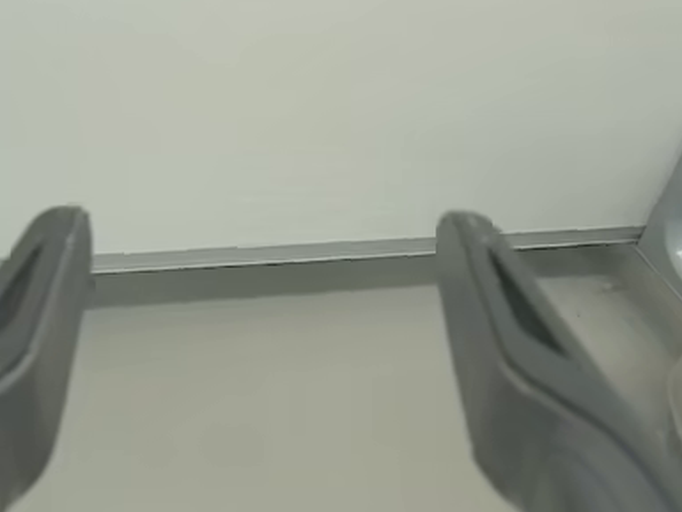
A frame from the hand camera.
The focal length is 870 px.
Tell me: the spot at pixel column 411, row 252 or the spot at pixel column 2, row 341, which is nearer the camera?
The spot at pixel column 2, row 341.

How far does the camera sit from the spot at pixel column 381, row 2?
0.609 m.

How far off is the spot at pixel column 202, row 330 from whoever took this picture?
0.749 m.

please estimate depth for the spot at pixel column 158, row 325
0.744 m.

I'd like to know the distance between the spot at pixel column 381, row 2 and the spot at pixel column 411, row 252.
0.256 m.

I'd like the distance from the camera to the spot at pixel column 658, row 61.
0.738 m.

